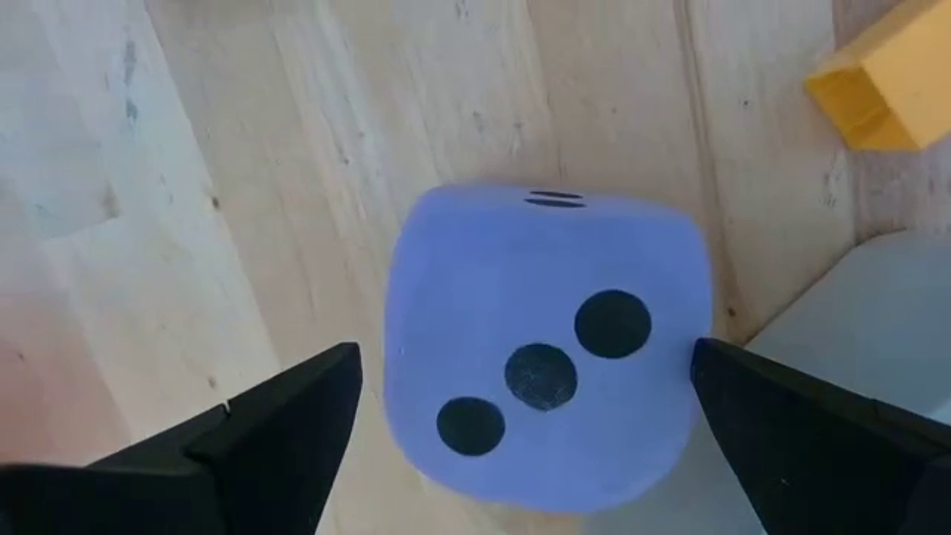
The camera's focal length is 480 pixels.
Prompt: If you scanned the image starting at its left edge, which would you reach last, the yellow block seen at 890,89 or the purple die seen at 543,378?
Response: the yellow block

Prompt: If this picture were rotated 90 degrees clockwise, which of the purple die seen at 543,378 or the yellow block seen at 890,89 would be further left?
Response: the purple die

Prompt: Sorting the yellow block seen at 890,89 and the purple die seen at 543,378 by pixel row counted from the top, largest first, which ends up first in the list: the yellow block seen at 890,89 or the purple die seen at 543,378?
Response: the purple die

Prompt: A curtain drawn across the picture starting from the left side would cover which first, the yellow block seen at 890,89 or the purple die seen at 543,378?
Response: the purple die

